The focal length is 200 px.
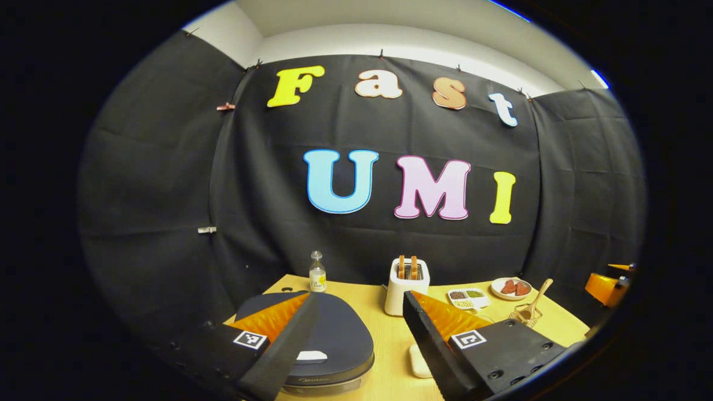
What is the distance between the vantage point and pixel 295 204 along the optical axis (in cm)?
83.6

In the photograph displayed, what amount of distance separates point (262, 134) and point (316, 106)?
320 mm

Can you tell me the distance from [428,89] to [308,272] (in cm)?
123.9

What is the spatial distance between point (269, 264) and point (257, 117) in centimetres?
88.4

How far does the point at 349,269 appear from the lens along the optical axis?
824 millimetres

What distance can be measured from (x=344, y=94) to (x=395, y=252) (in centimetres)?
91.8

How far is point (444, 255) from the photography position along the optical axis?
0.804 metres

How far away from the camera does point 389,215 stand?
2.701ft

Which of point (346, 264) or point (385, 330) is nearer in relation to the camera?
point (385, 330)

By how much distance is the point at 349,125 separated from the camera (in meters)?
0.838

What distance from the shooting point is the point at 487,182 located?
805 millimetres

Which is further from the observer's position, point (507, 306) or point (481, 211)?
point (481, 211)

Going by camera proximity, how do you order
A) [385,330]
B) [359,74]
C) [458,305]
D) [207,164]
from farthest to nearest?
[359,74], [207,164], [458,305], [385,330]

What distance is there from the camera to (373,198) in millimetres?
828

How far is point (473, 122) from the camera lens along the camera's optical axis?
0.817 metres

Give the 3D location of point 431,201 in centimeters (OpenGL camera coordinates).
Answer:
(33.9, -0.3, -81.6)

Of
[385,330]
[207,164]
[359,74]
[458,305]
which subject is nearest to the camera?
[385,330]

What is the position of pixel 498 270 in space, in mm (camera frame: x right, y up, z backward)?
(791, -439, -781)

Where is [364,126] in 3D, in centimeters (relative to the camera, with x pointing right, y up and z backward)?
(3.6, 39.5, -83.6)

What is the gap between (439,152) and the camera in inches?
32.31

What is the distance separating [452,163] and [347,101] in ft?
2.027

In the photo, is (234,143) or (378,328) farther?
(234,143)

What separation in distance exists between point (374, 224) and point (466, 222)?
448 millimetres
